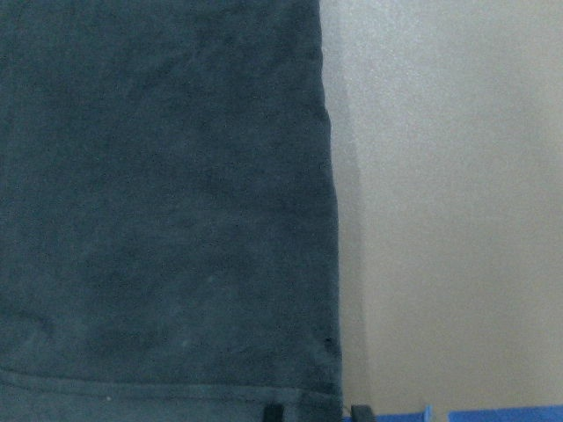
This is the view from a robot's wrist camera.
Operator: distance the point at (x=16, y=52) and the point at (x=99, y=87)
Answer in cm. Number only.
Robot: 5.4
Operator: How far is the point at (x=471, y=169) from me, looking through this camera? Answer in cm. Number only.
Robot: 17.9
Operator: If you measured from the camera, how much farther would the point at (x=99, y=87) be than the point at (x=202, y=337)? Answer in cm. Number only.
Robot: 3.1
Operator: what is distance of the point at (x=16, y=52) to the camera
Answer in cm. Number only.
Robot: 21.2
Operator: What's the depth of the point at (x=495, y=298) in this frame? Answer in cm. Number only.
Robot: 16.5
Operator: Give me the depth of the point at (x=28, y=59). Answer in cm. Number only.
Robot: 21.0
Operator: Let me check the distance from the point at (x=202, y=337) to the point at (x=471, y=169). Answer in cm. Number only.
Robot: 13.7
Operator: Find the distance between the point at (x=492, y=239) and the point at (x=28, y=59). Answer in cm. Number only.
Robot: 24.1
